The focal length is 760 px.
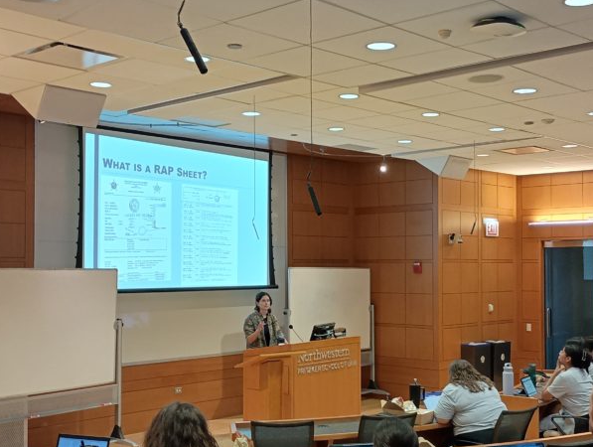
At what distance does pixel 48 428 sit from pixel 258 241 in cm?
396

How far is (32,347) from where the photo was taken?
743 centimetres

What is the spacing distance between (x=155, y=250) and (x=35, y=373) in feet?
7.98

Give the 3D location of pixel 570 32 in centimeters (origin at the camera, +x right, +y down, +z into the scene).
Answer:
(176, -123, 483)

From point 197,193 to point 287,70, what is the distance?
4.29 meters

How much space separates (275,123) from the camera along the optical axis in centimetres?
855

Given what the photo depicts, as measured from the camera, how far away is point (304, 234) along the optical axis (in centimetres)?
1173

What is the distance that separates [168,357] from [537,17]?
6.73m

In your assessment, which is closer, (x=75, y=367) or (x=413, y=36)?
(x=413, y=36)

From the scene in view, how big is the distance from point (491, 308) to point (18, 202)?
7.74 meters

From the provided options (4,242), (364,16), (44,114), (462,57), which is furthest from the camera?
(4,242)

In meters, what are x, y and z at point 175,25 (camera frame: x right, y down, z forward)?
(-0.75, -1.23, 4.77)

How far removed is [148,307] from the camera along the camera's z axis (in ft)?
31.3

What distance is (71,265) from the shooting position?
28.9 ft

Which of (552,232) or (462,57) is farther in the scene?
(552,232)

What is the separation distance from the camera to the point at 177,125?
9.20 metres

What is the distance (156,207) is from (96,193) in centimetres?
80

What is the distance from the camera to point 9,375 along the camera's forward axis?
23.7 feet

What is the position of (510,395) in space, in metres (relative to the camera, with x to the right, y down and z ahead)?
(2.03, 1.64, 7.06)

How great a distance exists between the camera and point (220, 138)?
10.0 metres

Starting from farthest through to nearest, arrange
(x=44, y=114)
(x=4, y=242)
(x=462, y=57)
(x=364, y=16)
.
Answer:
1. (x=4, y=242)
2. (x=44, y=114)
3. (x=462, y=57)
4. (x=364, y=16)

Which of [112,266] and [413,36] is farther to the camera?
[112,266]

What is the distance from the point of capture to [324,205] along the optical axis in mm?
12216
